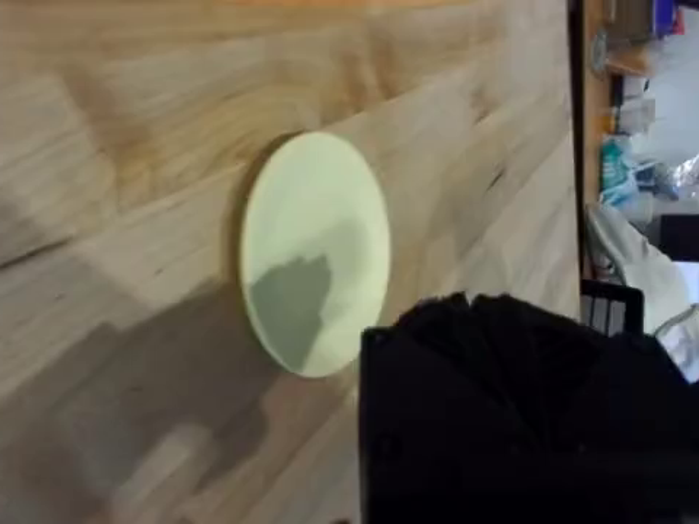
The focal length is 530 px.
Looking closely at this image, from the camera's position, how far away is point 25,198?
145 mm

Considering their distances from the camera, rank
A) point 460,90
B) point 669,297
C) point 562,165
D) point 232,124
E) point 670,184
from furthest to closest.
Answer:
point 670,184, point 669,297, point 562,165, point 460,90, point 232,124

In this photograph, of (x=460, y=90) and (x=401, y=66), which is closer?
(x=401, y=66)

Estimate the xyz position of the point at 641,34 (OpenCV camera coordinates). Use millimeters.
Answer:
(958, -747, 1748)

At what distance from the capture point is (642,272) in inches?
59.37

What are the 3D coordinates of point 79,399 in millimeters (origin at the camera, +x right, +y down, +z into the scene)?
(-81, 41, 158)

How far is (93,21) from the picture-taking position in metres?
0.16

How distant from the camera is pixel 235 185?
0.21 m

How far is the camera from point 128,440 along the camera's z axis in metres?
0.17

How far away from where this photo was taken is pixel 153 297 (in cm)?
17.9

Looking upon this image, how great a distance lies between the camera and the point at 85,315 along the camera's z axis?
0.16 metres

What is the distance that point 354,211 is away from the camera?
27.1 centimetres

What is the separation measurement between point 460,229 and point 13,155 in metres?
0.32

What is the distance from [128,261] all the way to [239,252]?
48mm

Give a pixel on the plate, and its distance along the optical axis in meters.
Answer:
(316, 248), 0.247 meters

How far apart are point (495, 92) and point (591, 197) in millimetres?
1483

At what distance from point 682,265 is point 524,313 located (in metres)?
2.13
